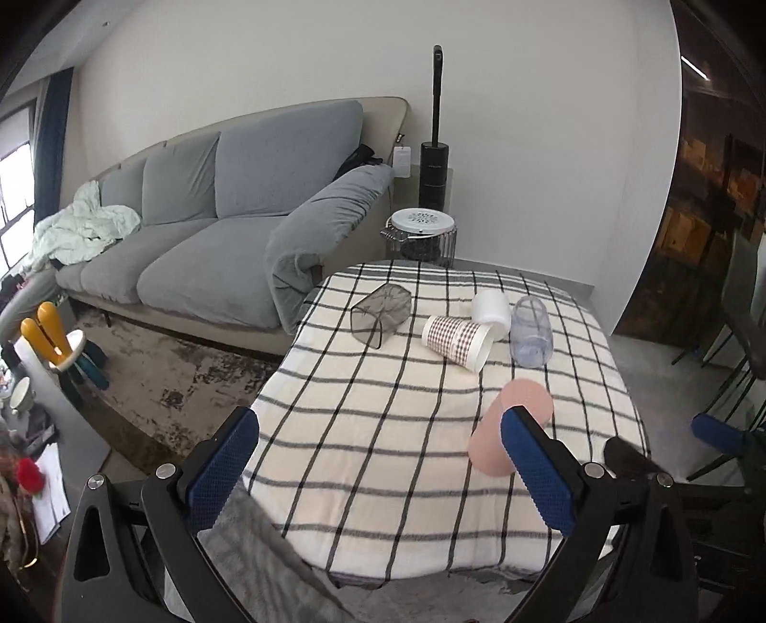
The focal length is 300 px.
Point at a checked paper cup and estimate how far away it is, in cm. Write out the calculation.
Location: (464, 342)
Endpoints: (449, 359), (464, 319)
Apparent size = sqrt((464 - 449)^2 + (359 - 319)^2) = 43 px
Physical size ≈ 6.0 cm
Depth = focal length * physical size / apparent size = 300 * 6.0 / 43 = 41.9 cm
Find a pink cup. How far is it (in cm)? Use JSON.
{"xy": [488, 455], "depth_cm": 28.0}
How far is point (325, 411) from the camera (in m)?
0.368
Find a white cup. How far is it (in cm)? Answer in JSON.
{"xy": [490, 308], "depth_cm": 44.2}
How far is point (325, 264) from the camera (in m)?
0.634
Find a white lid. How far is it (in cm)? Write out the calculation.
Location: (424, 221)
Endpoints: (390, 217), (454, 225)
Apparent size = sqrt((454 - 390)^2 + (225 - 217)^2) = 64 px
Physical size ≈ 17.7 cm
Depth = focal length * physical size / apparent size = 300 * 17.7 / 64 = 83.0 cm
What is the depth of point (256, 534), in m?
0.218
